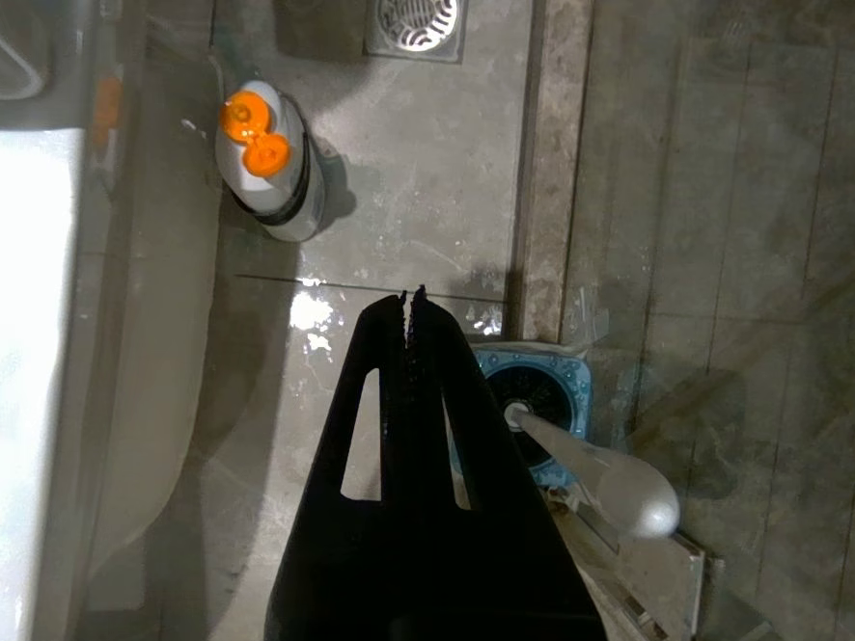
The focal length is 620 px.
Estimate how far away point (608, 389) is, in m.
0.613
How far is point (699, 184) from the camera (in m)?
0.596
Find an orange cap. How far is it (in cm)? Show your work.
Position in the image: (247, 112)
Edge pixels: (232, 96), (277, 171)
Span in pixels = sqrt((277 - 232)^2 + (171 - 96)^2) = 87 px
Actual span ≈ 5.6 cm
Distance = focal length * actual span / span in pixels = 620 * 5.6 / 87 = 39.9 cm
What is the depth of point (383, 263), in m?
0.639
